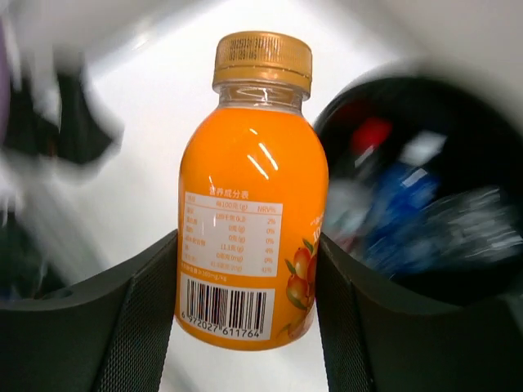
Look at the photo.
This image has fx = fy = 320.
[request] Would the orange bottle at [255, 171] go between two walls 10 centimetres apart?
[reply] yes
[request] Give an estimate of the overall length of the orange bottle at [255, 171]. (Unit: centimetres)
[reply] 11.1
